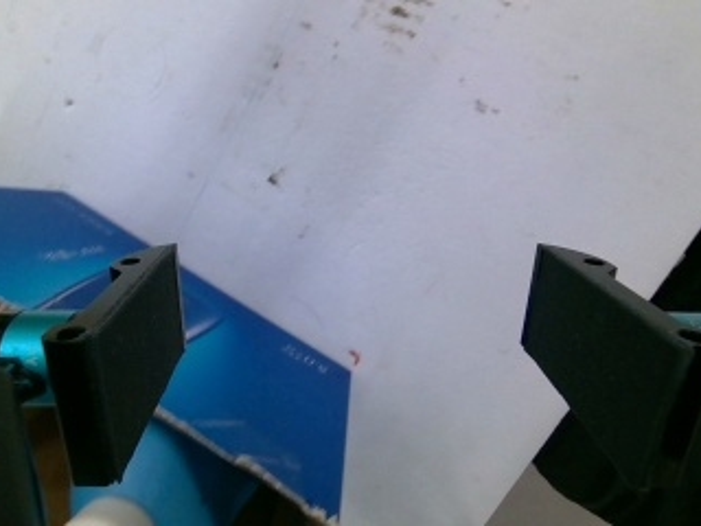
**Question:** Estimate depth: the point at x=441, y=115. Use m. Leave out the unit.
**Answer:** 0.318

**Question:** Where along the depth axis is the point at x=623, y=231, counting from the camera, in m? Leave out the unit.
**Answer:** 0.327

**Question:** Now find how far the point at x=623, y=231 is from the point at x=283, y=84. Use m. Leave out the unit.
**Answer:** 0.245

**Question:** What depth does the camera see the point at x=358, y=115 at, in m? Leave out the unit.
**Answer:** 0.319

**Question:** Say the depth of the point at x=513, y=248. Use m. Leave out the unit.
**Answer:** 0.329

